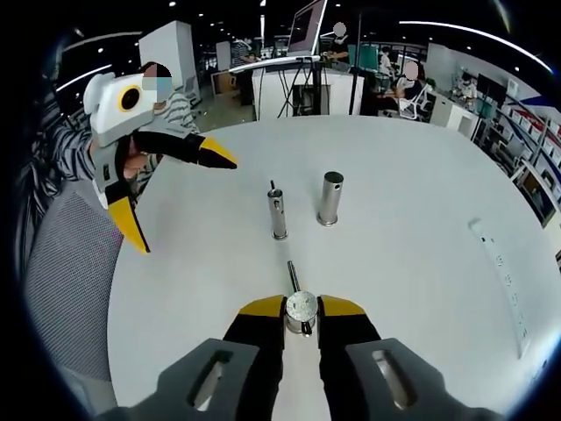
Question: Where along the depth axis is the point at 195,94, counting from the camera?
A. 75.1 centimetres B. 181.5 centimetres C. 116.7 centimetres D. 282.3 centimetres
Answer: D. 282.3 centimetres

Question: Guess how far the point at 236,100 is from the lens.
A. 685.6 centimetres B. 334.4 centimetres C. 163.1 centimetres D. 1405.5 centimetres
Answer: B. 334.4 centimetres

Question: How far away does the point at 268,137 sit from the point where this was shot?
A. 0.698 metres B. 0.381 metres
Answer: B. 0.381 metres

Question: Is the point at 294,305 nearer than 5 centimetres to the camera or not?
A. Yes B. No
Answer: B. No

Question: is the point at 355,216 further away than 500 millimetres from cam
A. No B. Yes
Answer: A. No

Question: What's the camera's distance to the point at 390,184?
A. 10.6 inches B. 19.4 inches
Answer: A. 10.6 inches

